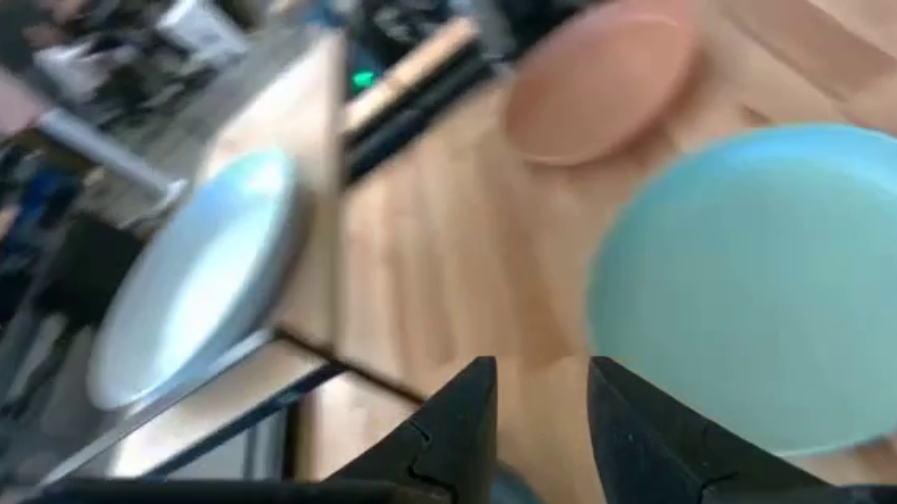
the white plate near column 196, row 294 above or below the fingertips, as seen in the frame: above
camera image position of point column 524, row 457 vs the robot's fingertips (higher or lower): lower
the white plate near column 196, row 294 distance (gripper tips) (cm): 35.7
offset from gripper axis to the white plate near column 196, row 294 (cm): left by 23.6, then down by 7.7
